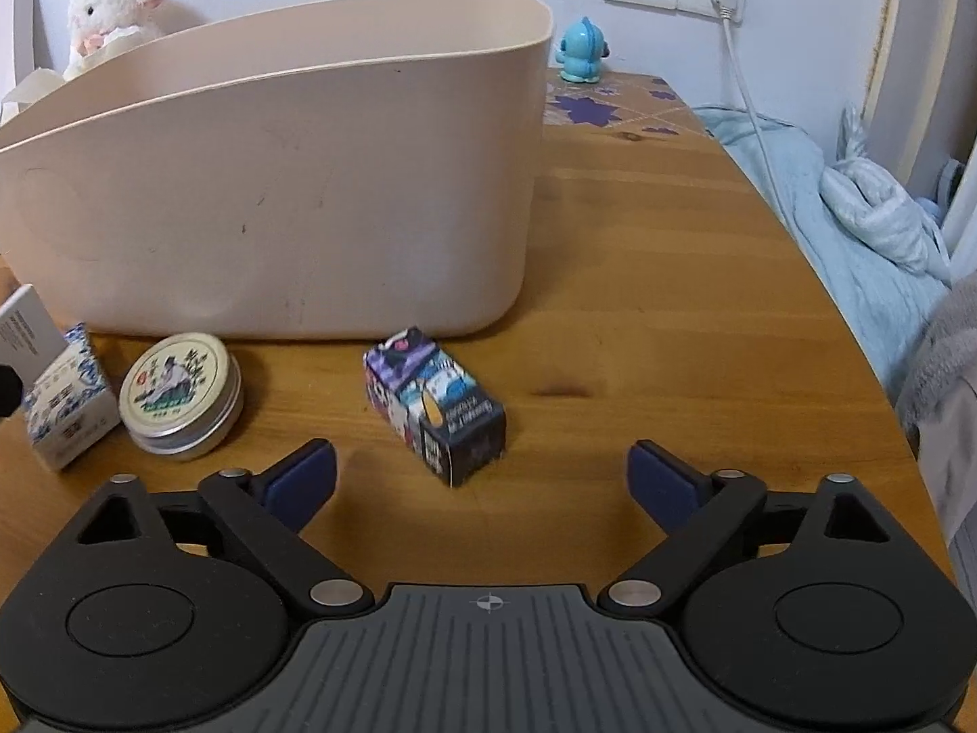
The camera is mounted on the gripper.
1. depth of the white plush toy seen at (111, 7)
About 0.361 m.
2. Need the farther of the tall cartoon-printed pen box seen at (434, 404) and the small blue figurine seen at (581, 53) from the camera.
The small blue figurine.
3. how long is the thing, the tall cartoon-printed pen box seen at (434, 404)
About 0.056 m.
4. How far is it from the tall cartoon-printed pen box seen at (434, 404) over to the small blue figurine seen at (581, 53)?
About 0.444 m.
